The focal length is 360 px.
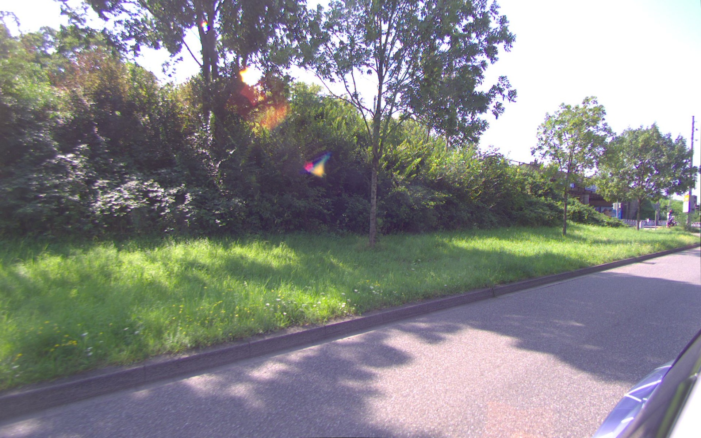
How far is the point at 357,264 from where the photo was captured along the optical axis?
28.0 feet

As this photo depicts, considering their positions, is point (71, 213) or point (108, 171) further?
point (108, 171)

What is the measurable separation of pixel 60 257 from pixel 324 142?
9159 mm

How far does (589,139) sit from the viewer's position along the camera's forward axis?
20764mm

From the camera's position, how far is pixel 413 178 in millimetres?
17928

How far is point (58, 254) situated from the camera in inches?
283

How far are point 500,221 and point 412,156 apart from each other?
24.6 feet

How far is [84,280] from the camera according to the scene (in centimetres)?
578

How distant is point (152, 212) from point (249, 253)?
3192mm

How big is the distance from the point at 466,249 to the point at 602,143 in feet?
39.9

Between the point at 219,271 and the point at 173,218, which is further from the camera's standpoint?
the point at 173,218

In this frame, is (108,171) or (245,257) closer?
(245,257)

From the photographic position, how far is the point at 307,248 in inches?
382

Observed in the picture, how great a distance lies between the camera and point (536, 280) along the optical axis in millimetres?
8102

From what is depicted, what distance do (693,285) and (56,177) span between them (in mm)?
15326

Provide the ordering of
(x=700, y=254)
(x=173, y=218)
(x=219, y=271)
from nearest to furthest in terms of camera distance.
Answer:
(x=219, y=271) → (x=173, y=218) → (x=700, y=254)

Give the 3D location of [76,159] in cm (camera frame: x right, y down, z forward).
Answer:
(-706, -139, 950)

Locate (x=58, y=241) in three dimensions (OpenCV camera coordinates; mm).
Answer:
(-6415, 572, 8092)

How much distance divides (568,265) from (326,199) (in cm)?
784

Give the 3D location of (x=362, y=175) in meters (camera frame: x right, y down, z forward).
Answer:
(0.70, -1.64, 15.52)

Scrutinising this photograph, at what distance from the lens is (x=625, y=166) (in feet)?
94.1

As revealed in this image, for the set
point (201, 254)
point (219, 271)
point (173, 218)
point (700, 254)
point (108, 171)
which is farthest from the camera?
point (700, 254)

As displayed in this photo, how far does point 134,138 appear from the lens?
1291 centimetres
